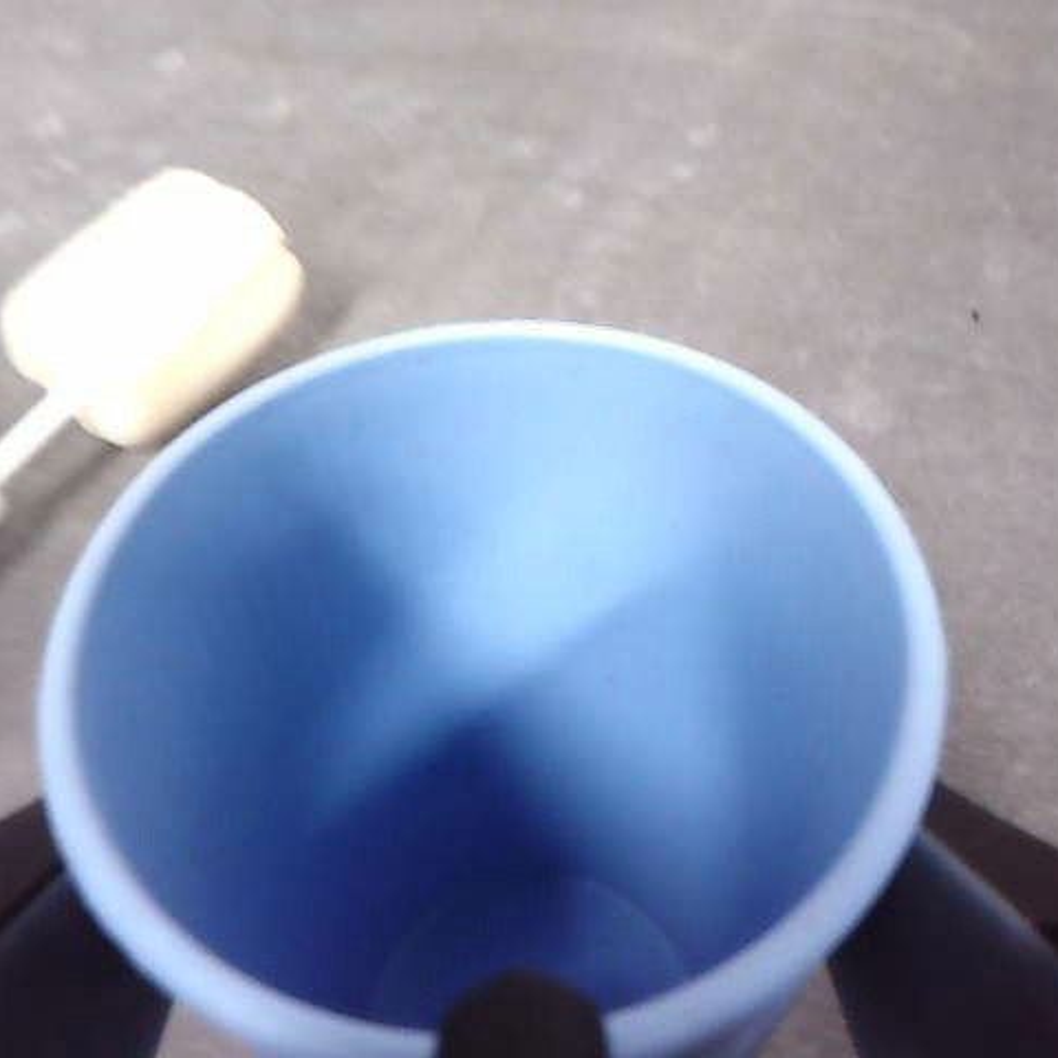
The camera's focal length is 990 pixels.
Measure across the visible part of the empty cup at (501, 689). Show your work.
Physical size ≈ 7.6 cm
Opposite edges: (40, 689), (946, 689)
Size in pixels = 946 − 40 = 906 px
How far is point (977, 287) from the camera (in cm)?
31.3
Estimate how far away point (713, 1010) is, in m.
0.07
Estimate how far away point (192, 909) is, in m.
0.10
